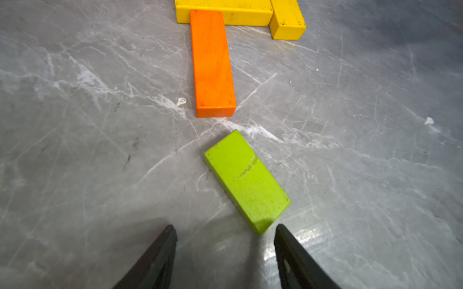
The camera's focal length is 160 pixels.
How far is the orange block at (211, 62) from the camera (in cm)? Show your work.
Actual size: about 2.8 cm
Edge pixels: (193, 64), (229, 61)
Size in pixels = sqrt((229 - 193)^2 + (64 - 61)^2) = 36 px
Distance = focal length * actual size / size in pixels = 160 * 2.8 / 36 = 12.4 cm
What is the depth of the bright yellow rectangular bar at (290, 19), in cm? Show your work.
Actual size: about 3.2 cm
Edge pixels: (270, 19), (303, 19)
Size in pixels = 303 - 270 = 33 px
Distance = focal length * actual size / size in pixels = 160 * 3.2 / 33 = 15.5 cm
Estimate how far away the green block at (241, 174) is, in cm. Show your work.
Actual size: about 5.7 cm
Edge pixels: (218, 143), (275, 219)
Size in pixels = sqrt((275 - 218)^2 + (219 - 143)^2) = 95 px
Distance = focal length * actual size / size in pixels = 160 * 5.7 / 95 = 9.6 cm
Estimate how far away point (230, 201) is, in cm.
11.1
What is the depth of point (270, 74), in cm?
15.0
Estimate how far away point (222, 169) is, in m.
0.103
